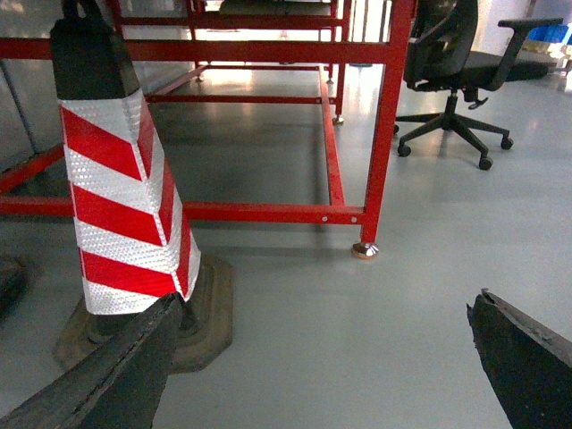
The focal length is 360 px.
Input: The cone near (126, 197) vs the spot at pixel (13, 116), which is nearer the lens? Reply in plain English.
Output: The cone near (126, 197) is closer.
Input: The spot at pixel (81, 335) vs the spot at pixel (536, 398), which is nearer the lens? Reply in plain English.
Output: The spot at pixel (536, 398) is closer.
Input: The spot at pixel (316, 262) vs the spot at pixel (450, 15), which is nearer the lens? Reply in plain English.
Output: The spot at pixel (316, 262) is closer.
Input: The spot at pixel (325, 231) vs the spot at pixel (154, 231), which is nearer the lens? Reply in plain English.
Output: The spot at pixel (154, 231) is closer.
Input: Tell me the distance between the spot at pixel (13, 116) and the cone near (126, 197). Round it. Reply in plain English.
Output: approx 114 cm
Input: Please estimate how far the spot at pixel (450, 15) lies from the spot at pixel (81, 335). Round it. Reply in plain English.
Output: That's roughly 167 cm.
